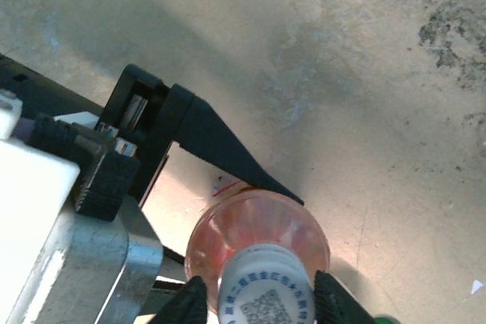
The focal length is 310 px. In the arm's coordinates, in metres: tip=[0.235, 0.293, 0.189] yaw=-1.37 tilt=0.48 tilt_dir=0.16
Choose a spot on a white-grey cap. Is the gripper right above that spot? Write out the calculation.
White-grey cap: at (265, 312)
Going straight down, the gripper lands at: (260, 291)
Offset right in the picture: about 0.002 m
Offset up in the picture: about -0.005 m
Picture right, in the arm's axes = (cos(yaw), sin(yaw)) = (cos(-1.37), sin(-1.37)) = (0.199, -0.980)
Picture up, in the arm's axes = (-sin(yaw), cos(yaw)) = (0.980, 0.199)
Move = offset right * picture right + offset up * picture up = 0.002 * (0.199, -0.980) + (-0.005) * (0.980, 0.199) = (-0.005, -0.003) m
Goal = tip + move = (0.235, 0.293) + (-0.005, -0.003) = (0.230, 0.290) m
Distance to move = sqrt((-0.005)^2 + (-0.003)^2) = 0.006 m
Lined up (within 0.02 m)? 0.006 < 0.02, so yes
